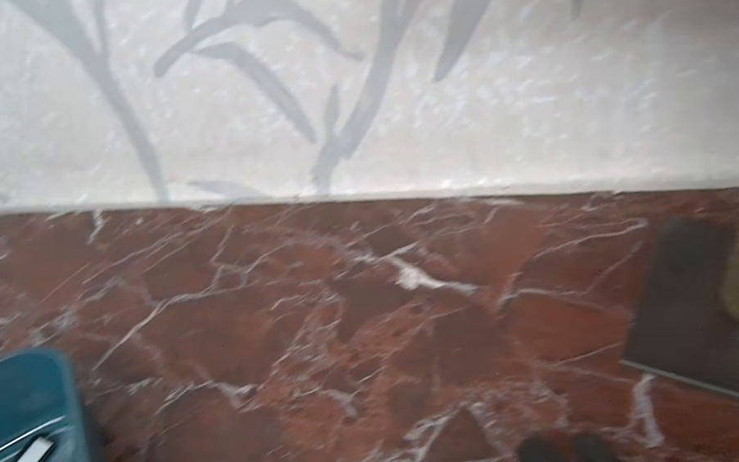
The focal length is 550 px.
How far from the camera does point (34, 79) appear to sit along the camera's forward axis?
0.603m

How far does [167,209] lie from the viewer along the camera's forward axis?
611 millimetres

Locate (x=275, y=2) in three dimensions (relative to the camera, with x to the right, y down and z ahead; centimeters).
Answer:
(-8.4, -18.2, 50.4)

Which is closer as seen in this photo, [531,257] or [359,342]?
[359,342]

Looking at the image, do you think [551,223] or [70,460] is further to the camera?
[551,223]

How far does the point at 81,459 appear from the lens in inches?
11.90

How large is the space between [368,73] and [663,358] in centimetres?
32.5

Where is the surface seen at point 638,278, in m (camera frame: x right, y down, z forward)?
(0.194, 0.035, 0.412)

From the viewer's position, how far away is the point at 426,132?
54.0 centimetres

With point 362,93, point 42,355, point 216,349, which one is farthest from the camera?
point 362,93

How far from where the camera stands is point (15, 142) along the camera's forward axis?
0.663 metres

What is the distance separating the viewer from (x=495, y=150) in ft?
1.753

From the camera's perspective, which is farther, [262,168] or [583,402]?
[262,168]

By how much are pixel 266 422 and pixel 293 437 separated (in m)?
0.025

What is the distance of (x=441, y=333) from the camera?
1.341 feet

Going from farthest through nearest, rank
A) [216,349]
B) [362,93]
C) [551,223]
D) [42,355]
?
[362,93] → [551,223] → [216,349] → [42,355]

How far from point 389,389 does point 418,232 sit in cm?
15.9

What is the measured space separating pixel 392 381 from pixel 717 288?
228 millimetres

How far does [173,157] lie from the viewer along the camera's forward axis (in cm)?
62.4

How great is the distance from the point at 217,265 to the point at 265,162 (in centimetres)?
13.1

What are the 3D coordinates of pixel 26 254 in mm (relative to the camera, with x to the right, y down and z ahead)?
(-385, 26, 602)

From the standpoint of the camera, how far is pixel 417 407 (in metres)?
0.364

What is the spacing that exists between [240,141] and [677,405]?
1.484ft
